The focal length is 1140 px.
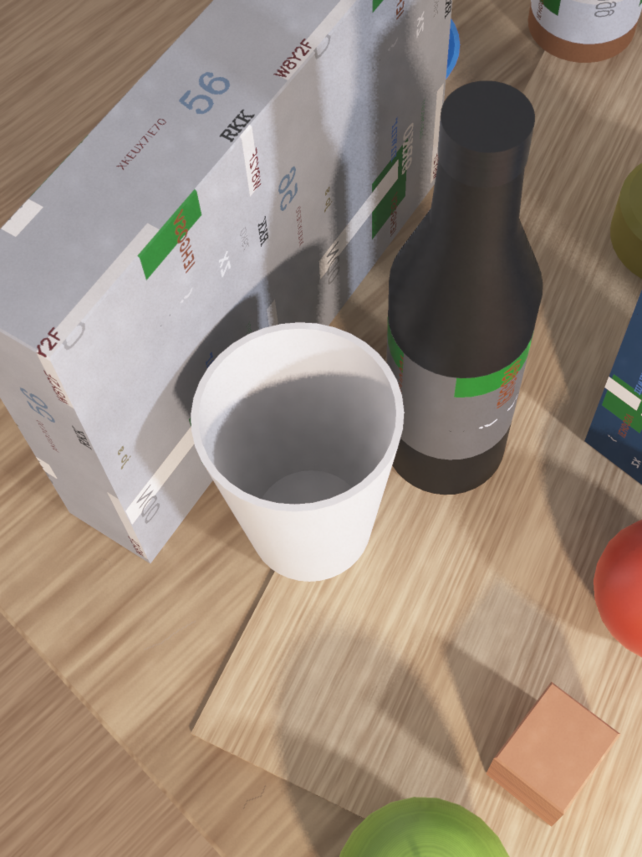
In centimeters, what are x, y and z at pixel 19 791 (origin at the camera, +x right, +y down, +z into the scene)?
(-30.8, 37.1, 116.2)

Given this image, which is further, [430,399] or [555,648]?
[555,648]

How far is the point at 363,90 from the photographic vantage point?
49.0cm

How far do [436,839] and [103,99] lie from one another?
135.9 cm

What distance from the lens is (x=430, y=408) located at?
48.0 centimetres

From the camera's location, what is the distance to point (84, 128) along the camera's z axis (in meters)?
1.562

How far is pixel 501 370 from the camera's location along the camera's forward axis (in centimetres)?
45.3

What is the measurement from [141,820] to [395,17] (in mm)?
898

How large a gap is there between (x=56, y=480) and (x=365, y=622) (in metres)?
0.156

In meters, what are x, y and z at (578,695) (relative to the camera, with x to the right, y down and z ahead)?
(0.115, 0.119, 0.507)

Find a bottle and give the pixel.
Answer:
(466, 296)

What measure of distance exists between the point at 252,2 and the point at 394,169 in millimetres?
147

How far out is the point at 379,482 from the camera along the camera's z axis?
0.447 m

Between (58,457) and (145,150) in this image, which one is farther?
(58,457)

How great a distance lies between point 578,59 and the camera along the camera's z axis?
2.214 feet

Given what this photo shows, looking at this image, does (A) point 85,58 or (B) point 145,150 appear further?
(A) point 85,58

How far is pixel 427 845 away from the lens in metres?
0.420

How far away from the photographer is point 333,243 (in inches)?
21.62
